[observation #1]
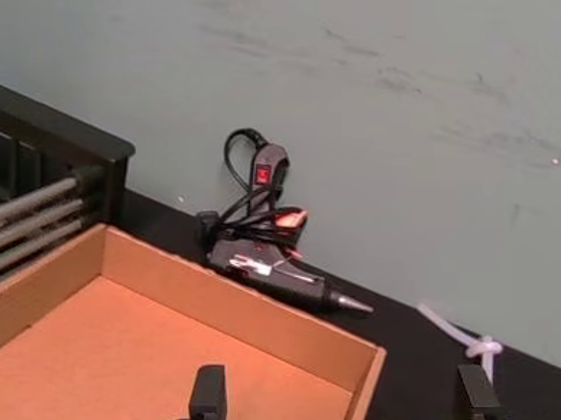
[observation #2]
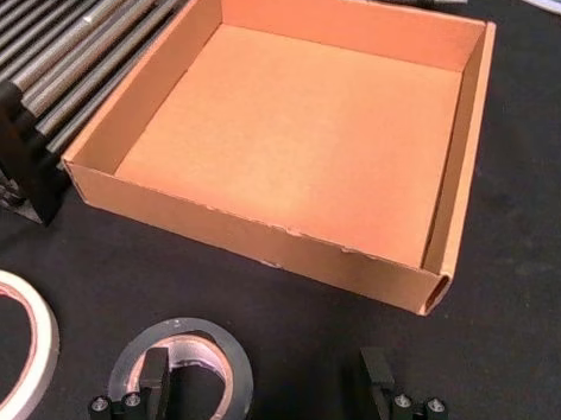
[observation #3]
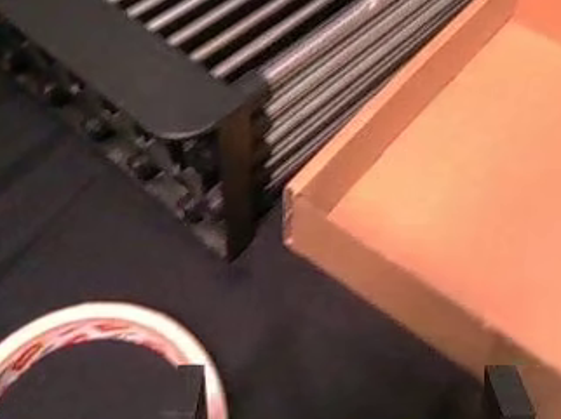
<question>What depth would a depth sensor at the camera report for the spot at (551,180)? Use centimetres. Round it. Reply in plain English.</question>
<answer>It's roughly 31 centimetres from the lens.</answer>
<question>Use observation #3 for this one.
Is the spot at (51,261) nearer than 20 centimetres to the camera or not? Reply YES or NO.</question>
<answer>NO</answer>
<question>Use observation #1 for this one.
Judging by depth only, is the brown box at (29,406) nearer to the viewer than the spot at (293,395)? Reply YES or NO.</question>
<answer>YES</answer>
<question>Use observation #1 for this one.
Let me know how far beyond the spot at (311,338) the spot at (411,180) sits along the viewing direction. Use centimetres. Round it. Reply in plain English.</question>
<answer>by 6 centimetres</answer>
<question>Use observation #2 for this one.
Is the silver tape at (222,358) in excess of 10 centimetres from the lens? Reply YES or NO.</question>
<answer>YES</answer>
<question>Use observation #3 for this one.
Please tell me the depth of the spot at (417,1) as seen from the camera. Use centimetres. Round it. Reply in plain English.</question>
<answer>It's 29 centimetres away.</answer>
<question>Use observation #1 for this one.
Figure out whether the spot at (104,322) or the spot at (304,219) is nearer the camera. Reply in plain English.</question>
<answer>Pretty sure it's the spot at (104,322).</answer>
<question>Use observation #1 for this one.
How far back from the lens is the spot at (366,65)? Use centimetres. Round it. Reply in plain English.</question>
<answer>39 centimetres.</answer>
